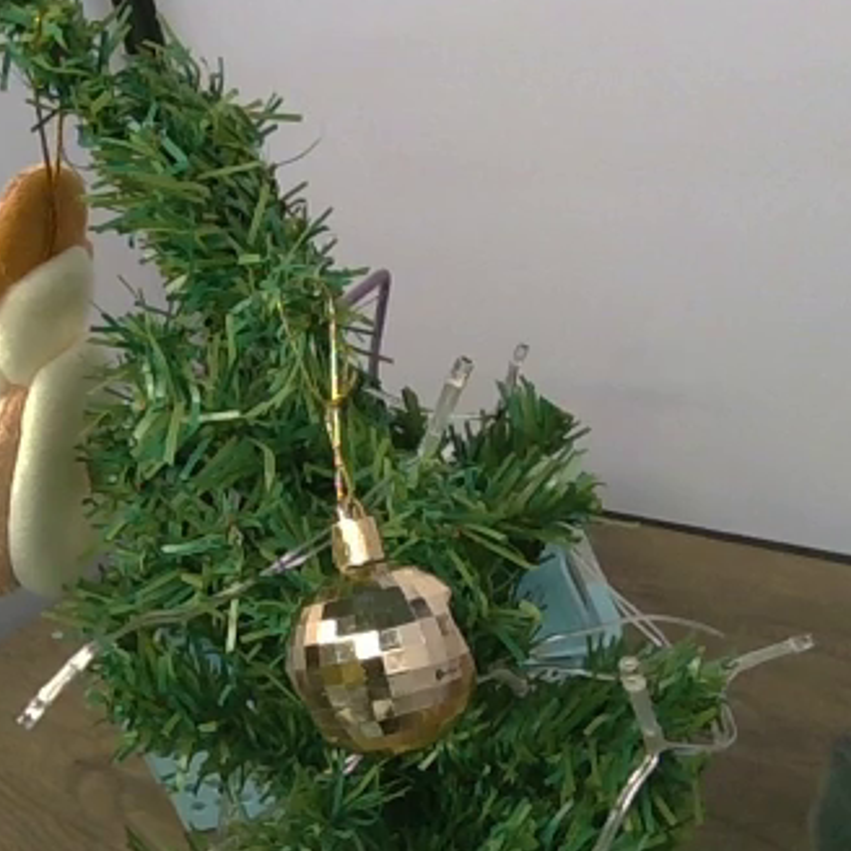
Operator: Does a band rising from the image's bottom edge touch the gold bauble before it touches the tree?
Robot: No
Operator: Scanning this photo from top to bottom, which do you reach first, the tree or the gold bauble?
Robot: The gold bauble
